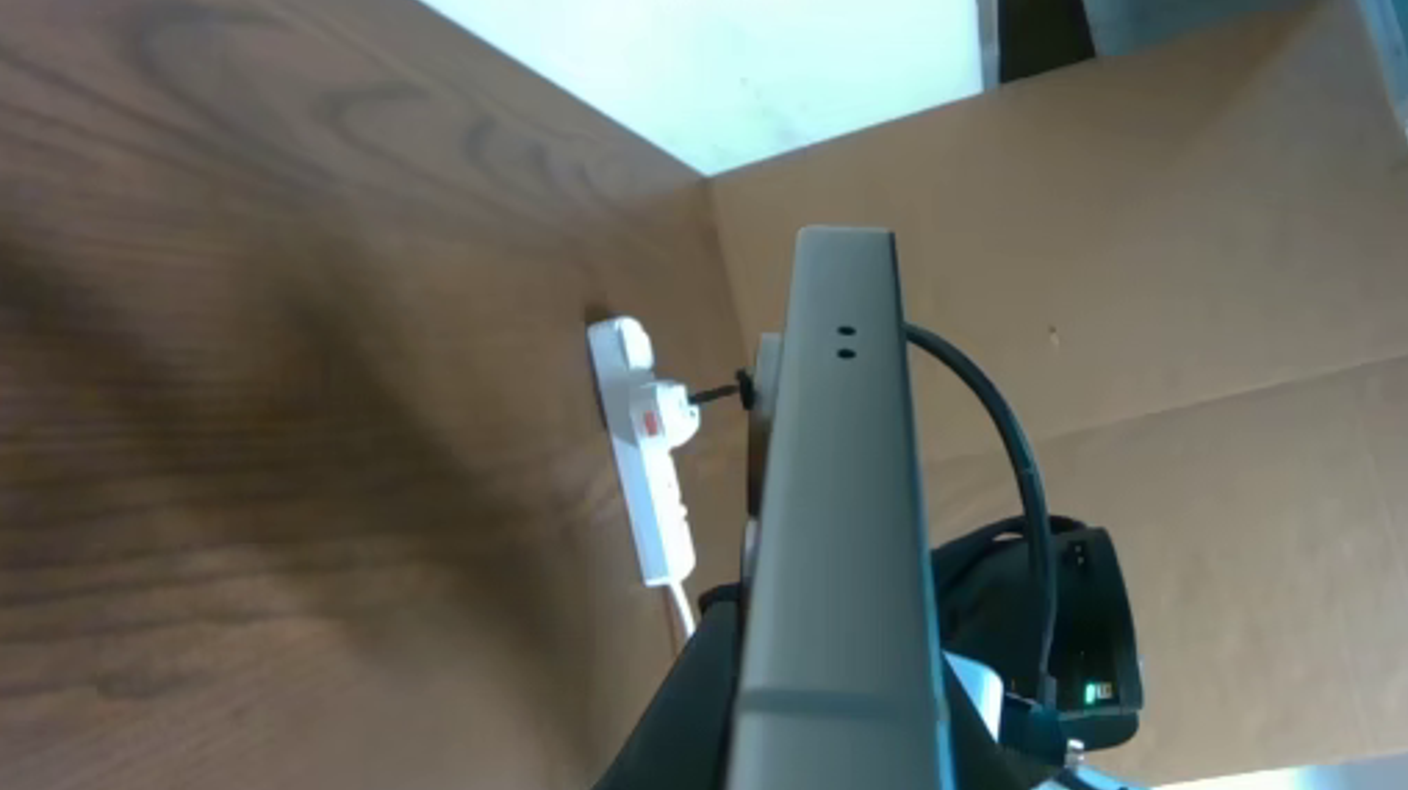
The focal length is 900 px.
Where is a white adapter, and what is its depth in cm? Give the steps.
Position in the image: (649, 411)
Endpoints: (629, 320), (689, 571)
Size in the image = √((689 - 629)² + (571 - 320)²) = 258 px
Actual size ≈ 20.3 cm
Distance = focal length × actual size / size in the image = 900 × 20.3 / 258 = 70.8 cm
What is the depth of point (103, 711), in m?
0.282
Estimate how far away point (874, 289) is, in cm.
12.3
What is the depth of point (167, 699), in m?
0.302
